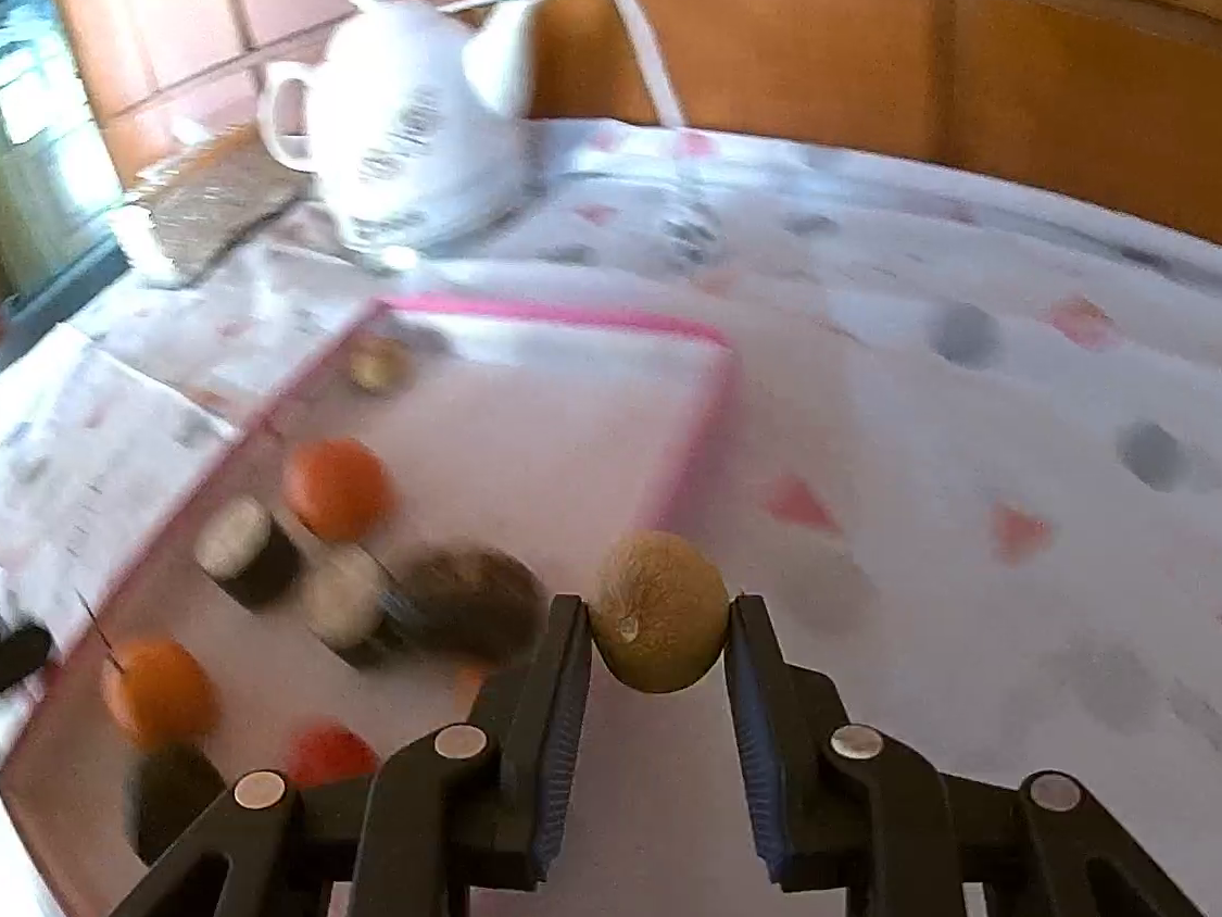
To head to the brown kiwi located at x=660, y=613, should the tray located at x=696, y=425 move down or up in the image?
Down
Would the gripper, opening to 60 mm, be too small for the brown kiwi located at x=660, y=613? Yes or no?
No
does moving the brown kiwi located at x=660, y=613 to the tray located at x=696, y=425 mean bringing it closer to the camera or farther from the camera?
Farther
